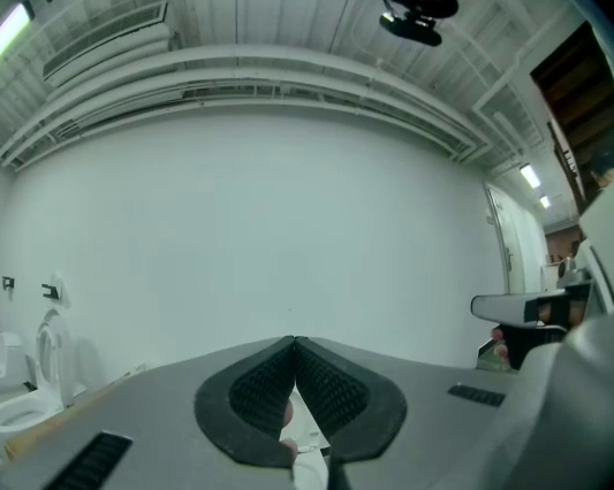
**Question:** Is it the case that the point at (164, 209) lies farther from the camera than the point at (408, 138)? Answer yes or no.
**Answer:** No.

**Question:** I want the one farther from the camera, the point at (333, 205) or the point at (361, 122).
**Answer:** point at (361, 122)

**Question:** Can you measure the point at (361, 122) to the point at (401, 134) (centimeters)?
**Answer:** 53.0

